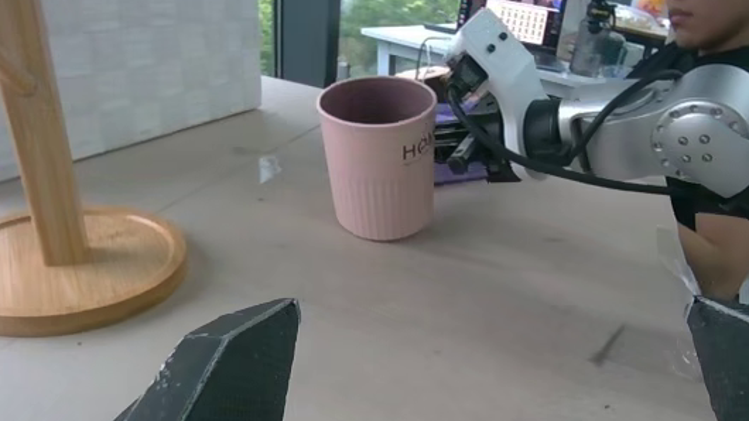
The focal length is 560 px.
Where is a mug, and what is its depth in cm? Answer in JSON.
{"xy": [378, 153], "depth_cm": 35.9}
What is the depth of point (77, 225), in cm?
32.5
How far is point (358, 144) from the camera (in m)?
0.355
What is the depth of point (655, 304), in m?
0.399
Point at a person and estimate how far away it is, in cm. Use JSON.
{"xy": [741, 0], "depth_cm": 74.7}
